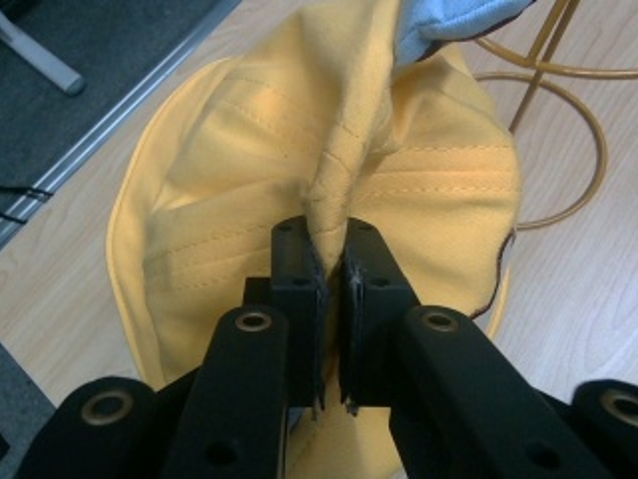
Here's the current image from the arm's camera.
distance from camera to the spot at pixel column 487, row 154 in centimeters? Tell me briefly.
Answer:
Roughly 13.4 centimeters from the viewpoint.
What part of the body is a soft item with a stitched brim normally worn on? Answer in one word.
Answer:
Head
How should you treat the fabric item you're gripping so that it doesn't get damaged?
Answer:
Hold it just firmly enough not to slip, and move it slowly without tugging at the stitching.
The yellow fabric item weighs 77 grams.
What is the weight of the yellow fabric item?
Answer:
The yellow fabric item weighs 77 grams.
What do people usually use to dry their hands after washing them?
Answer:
A towel
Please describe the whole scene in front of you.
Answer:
My black gripper is pinching a fold of a yellow fabric hat with stitched lines, and a bit of light blue fabric shows at the top. Behind it is a pale wood-look surface with a looped yellowish-brown cable on the right. Dark grey flooring is visible beyond the surface's edge on the left.
